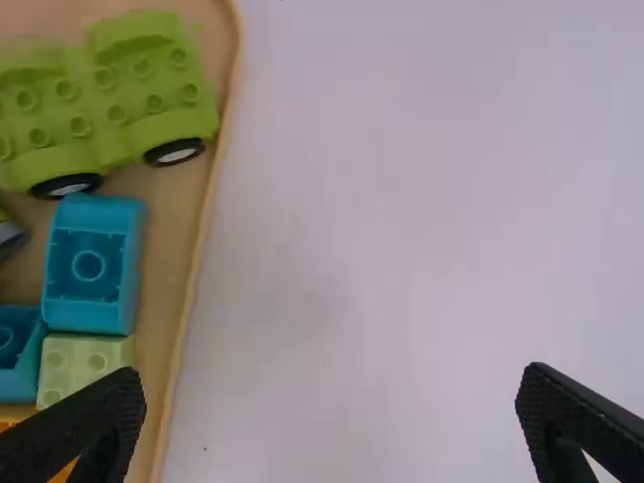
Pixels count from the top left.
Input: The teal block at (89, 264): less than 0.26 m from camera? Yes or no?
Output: Yes.
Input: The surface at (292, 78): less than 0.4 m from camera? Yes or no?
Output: Yes.
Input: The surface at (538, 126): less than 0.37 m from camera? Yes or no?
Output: Yes.
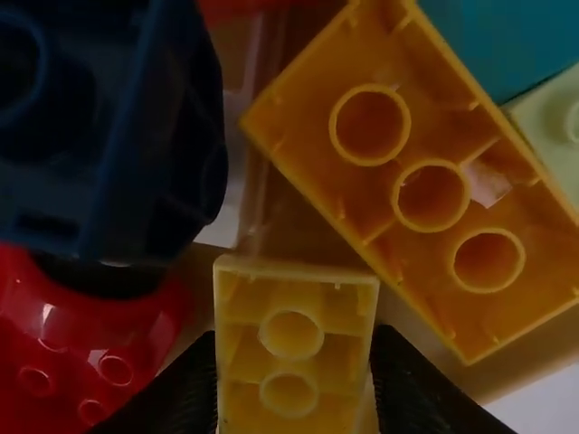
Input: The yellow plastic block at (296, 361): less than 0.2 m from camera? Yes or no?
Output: Yes.
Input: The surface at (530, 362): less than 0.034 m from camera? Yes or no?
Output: No.
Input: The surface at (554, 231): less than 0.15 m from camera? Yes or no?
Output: Yes.
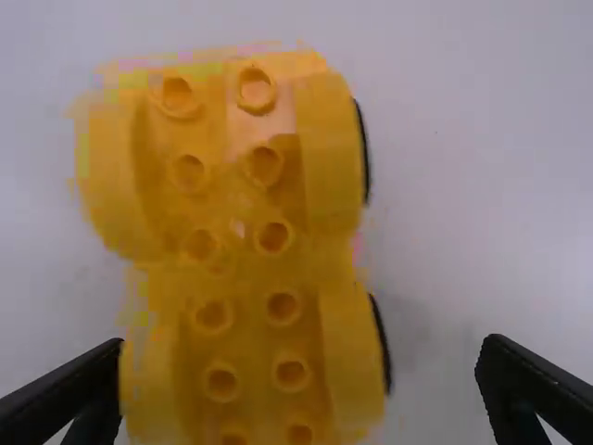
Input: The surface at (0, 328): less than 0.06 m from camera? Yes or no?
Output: No.
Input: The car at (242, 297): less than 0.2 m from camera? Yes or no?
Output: Yes.
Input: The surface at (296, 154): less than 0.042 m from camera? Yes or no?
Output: No.
